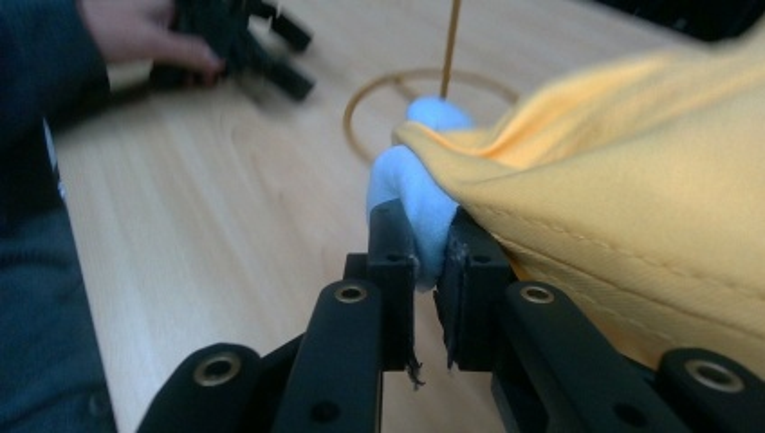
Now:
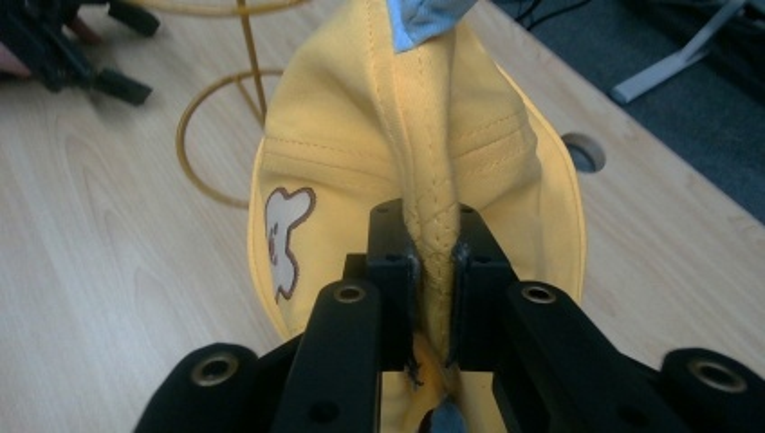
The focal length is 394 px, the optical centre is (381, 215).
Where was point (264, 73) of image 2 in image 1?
[417, 74]
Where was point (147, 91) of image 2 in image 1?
[309, 86]
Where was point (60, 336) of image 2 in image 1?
[244, 320]
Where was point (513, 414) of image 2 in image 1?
on the gripper
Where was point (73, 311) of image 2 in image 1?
[255, 292]
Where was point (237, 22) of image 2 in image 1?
[379, 39]
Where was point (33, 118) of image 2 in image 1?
[199, 116]
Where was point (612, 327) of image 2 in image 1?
out of view
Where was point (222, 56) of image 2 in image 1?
[372, 64]
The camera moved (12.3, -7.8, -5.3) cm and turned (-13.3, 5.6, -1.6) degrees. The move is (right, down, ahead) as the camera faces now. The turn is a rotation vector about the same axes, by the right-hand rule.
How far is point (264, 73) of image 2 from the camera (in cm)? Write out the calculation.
Same point in image 1: (417, 74)
Lens distortion: small
With the camera's turn undone = (417, 74) rotated by (13.3, -5.6, 1.6) degrees = (386, -39)
Disparity in x = 386 - 264 = 122 px
Pixels from centre = 386 - 381 = 5 px
Depth = (focal length × move right - pixels from centre × move ahead) / disparity = (394 × 12.3 - 5 × (-5.3)) / 122 = (4846.2 - (-26.5)) / 122 = 4872.7 / 122 = 39.9 cm
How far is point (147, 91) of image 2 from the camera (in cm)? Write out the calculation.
Same point in image 1: (309, 86)
Lens distortion: small
With the camera's turn undone = (309, 86) rotated by (13.3, -5.6, 1.6) degrees = (263, -34)
Disparity in y = -34 - 91 = -125 px
Pixels from centre = -34 - 215 = -249 px
Depth = (focal length × move down - pixels from centre × move ahead) / disparity = (394 × (-7.8) - (-249) × (-5.3)) / (-125) = (-3073.2 - 1319.7) / (-125) = -4392.9 / (-125) = 35.1 cm
